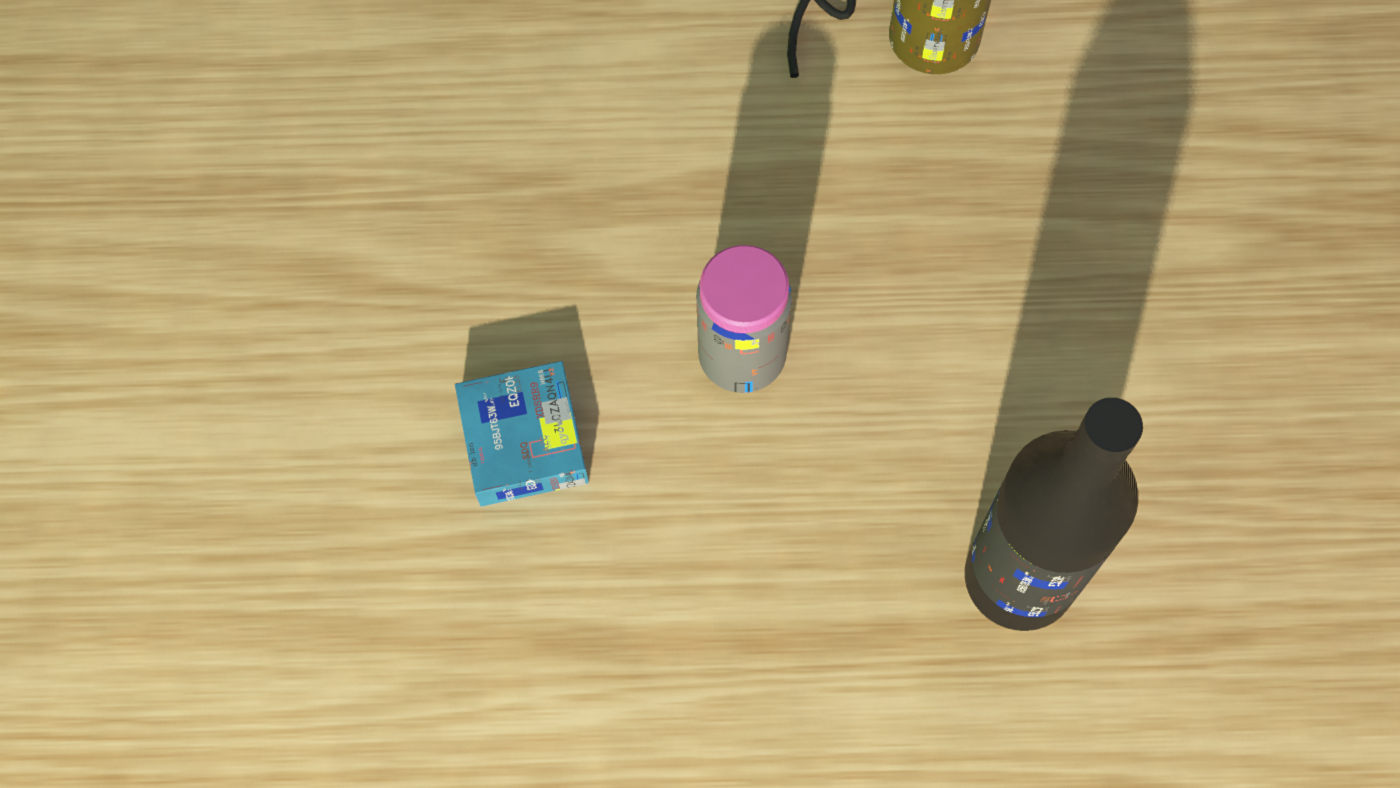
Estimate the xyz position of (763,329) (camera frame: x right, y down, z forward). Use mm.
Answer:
(41, -42, 1134)

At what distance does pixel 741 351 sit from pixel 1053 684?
30.1cm

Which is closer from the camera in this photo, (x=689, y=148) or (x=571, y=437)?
(x=571, y=437)

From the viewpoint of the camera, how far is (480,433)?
1190 millimetres

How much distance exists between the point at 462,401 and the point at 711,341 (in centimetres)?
17.9

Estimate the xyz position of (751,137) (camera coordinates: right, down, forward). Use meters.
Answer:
(0.038, -0.191, 1.303)

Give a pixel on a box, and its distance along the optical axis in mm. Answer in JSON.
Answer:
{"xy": [520, 433], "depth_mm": 1189}

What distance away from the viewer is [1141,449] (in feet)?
3.976

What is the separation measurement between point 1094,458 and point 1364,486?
0.384 m

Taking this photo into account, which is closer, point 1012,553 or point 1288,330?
point 1012,553

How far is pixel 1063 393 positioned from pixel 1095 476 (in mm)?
302

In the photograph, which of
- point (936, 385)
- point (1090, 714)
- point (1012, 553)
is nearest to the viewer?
point (1012, 553)

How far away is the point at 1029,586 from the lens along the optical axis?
3.505ft

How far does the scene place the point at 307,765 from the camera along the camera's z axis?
1.142 meters

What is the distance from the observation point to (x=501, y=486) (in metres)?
1.176

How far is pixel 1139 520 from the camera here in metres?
1.194

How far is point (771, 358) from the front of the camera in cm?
118.1

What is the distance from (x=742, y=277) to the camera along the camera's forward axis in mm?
1129
